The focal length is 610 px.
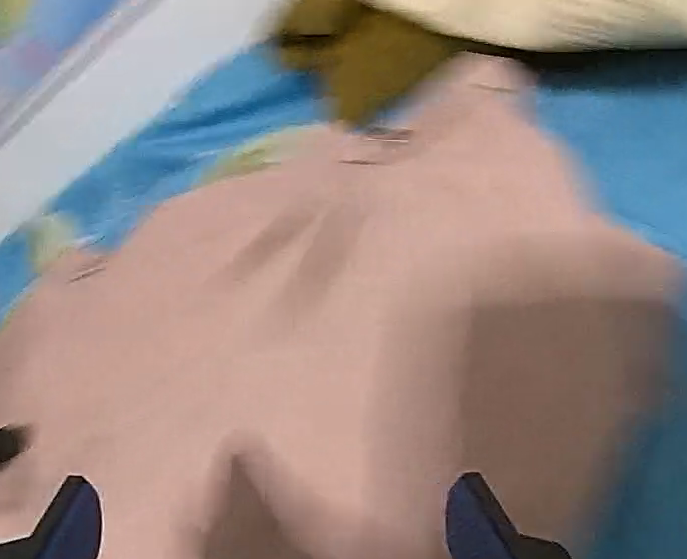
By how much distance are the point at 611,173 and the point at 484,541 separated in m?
0.177

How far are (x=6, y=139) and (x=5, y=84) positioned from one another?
7.2 cm

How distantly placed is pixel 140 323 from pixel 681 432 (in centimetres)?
26.9

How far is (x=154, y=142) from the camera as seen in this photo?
20.62 inches

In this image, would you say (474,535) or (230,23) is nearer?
(474,535)

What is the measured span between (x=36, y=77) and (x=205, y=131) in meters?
0.179

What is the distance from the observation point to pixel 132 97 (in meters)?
0.511

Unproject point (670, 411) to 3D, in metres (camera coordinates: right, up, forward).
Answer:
(0.095, -0.035, 0.154)

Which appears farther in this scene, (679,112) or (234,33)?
(234,33)

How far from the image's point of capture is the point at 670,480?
0.143 meters

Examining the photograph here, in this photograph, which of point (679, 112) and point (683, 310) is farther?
point (679, 112)

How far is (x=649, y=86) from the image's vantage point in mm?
232

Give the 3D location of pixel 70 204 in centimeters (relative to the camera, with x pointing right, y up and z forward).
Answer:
(-28.4, 8.3, 59.4)

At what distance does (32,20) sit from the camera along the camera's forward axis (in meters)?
0.452

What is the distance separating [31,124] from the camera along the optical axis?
53.7 centimetres

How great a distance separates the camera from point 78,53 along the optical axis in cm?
47.8

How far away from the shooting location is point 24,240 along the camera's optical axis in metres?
0.640
